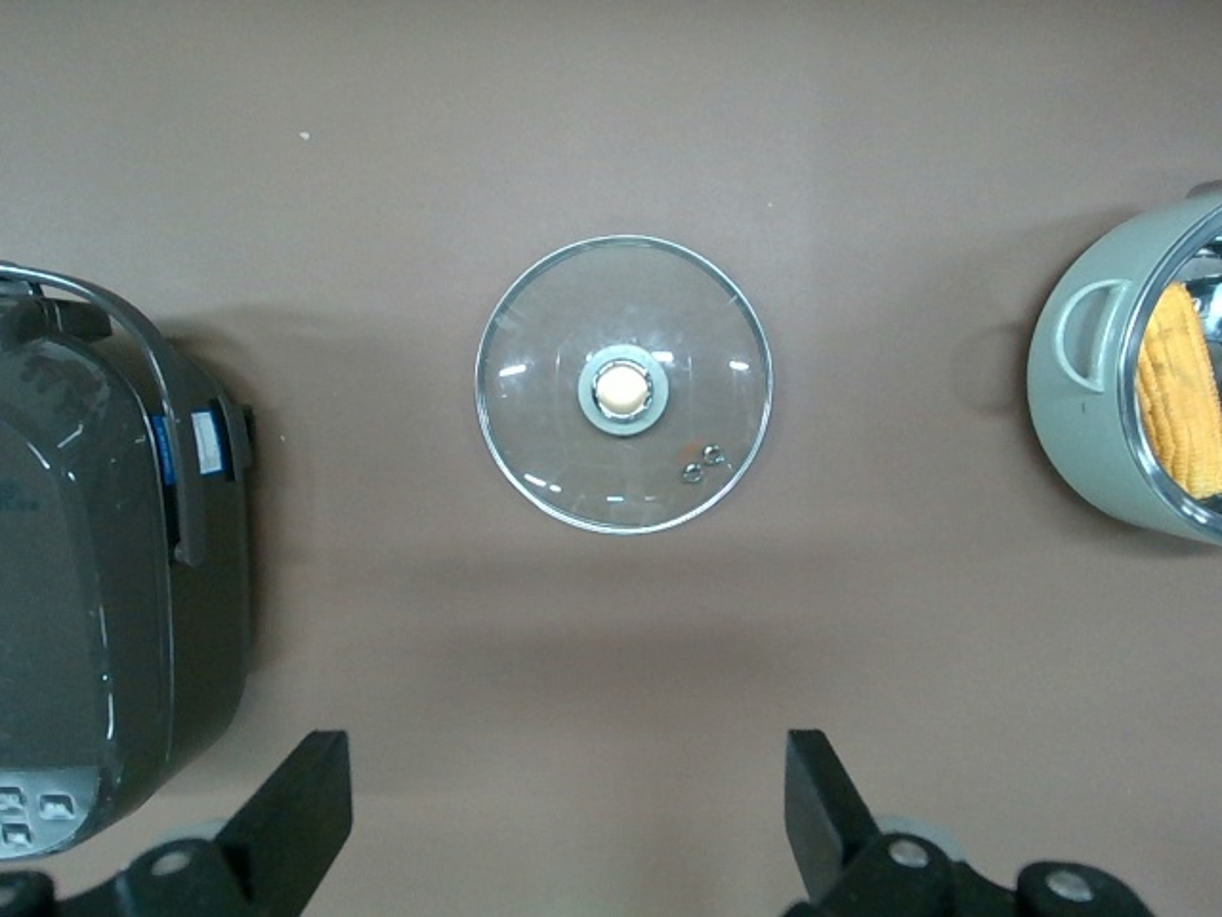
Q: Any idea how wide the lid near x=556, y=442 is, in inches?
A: 9.4 inches.
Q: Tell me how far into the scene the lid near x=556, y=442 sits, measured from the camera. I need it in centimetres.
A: 60.7 centimetres.
